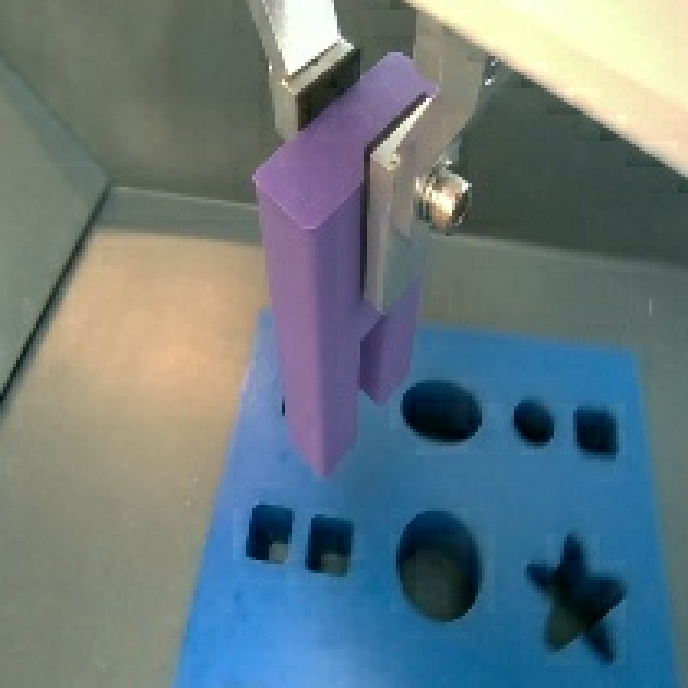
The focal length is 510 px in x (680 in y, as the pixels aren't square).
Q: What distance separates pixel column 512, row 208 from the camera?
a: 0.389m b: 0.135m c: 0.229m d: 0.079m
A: a
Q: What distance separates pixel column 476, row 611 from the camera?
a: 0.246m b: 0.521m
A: a
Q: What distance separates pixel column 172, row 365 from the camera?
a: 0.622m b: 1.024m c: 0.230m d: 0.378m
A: d
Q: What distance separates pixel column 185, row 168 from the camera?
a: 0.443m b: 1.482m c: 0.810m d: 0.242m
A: a
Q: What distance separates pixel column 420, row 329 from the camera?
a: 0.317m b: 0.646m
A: a
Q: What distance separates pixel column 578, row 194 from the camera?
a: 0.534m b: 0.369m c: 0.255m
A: b
